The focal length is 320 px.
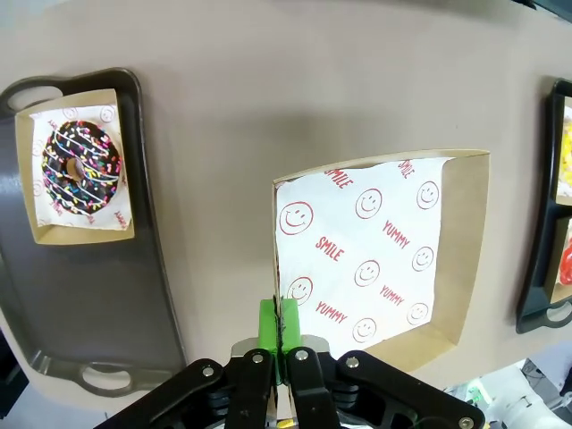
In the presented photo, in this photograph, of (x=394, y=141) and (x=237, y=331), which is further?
(x=237, y=331)

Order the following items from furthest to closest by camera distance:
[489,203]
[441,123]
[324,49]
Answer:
1. [489,203]
2. [441,123]
3. [324,49]

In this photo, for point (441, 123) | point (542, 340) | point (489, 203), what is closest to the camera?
point (441, 123)

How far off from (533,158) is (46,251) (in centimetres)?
63.7

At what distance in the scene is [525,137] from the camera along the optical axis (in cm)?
32.8

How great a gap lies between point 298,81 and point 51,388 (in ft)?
1.99

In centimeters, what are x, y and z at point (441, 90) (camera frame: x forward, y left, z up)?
(30.6, -17.1, 14.0)

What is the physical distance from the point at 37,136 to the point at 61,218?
3.70 inches

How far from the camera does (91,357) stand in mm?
373

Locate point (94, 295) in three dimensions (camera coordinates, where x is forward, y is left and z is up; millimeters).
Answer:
(343, 235, -94)

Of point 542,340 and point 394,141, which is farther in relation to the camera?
point 542,340

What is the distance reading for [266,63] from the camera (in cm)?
28.8

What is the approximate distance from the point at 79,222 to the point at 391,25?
38.7cm

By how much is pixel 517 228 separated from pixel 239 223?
0.37m

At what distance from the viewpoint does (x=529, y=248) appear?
37.8 centimetres

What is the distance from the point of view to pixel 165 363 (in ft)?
1.25

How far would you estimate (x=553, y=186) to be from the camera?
31.6cm

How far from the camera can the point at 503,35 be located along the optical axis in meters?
0.29

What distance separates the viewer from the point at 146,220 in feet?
1.05

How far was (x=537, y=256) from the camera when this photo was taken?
14.06 inches

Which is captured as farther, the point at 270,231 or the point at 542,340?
the point at 542,340

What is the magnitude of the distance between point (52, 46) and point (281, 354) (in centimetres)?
38.3

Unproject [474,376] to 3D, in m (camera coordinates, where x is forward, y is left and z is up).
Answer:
(0.451, -0.330, -0.276)
